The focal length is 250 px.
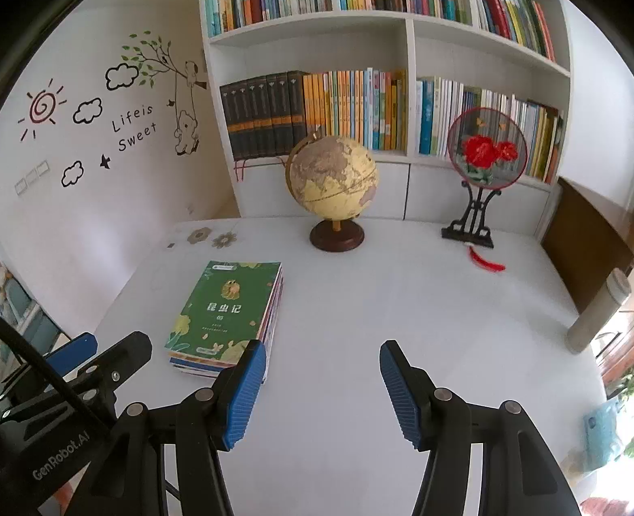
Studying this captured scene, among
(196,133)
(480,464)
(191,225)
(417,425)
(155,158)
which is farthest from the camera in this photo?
(196,133)

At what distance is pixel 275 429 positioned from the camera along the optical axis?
0.962ft

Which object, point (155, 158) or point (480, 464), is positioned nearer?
point (480, 464)

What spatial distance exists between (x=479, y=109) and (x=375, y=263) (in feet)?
1.45

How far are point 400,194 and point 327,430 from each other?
1.921 feet

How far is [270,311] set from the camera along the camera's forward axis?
1.360ft

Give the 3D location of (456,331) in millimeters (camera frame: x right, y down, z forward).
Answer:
(257, 129, 391)

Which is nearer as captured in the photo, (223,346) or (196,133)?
(223,346)

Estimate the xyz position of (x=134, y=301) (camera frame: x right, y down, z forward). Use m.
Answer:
(-0.482, 0.102, 0.521)

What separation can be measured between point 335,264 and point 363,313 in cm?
15.1

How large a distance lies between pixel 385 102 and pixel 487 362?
0.62 meters

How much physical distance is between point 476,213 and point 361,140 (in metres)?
0.35

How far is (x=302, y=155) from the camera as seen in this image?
479 millimetres

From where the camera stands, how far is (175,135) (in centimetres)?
166.1

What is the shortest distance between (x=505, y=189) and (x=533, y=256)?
0.696ft

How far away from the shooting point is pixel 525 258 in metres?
0.52

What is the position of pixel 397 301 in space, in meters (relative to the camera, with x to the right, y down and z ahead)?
(0.155, 0.083, 0.460)

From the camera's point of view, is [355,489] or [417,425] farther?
[355,489]

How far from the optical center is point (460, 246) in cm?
57.6

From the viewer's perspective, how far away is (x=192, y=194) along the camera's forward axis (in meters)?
2.03

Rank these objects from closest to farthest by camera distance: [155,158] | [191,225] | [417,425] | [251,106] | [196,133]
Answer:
[417,425] → [251,106] → [191,225] → [155,158] → [196,133]

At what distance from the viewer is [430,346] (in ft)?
1.23

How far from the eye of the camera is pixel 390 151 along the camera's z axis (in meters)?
0.60
